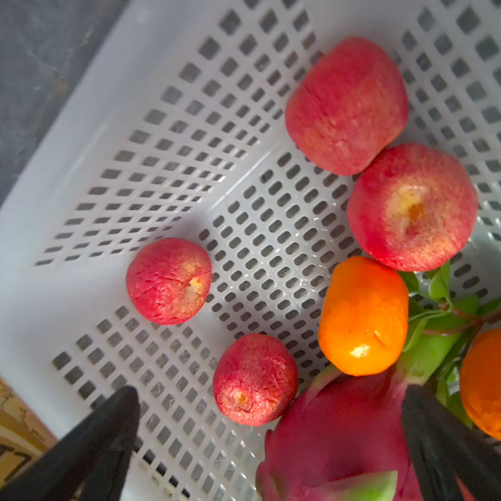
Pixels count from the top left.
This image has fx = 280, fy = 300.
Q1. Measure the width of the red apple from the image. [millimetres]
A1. It's about 53 mm across.

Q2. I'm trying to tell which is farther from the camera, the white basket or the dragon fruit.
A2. The dragon fruit is further.

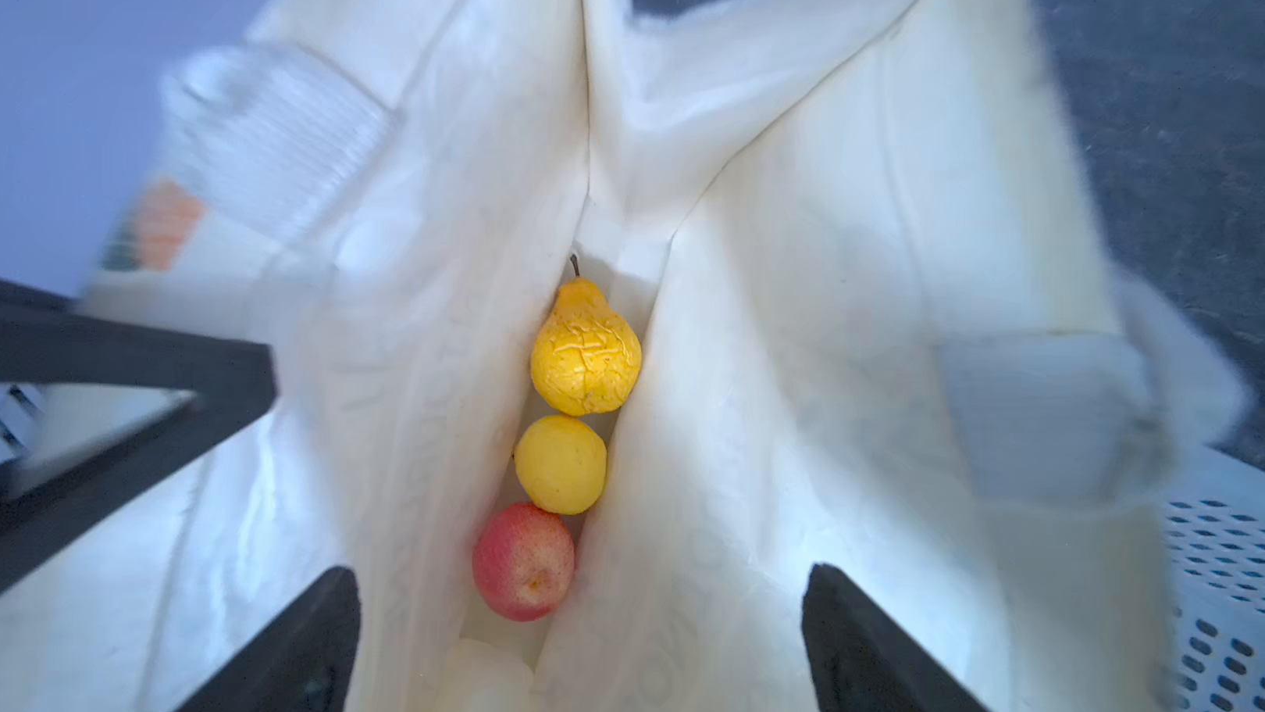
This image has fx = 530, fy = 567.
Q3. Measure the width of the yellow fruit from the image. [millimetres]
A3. It's about 59 mm across.

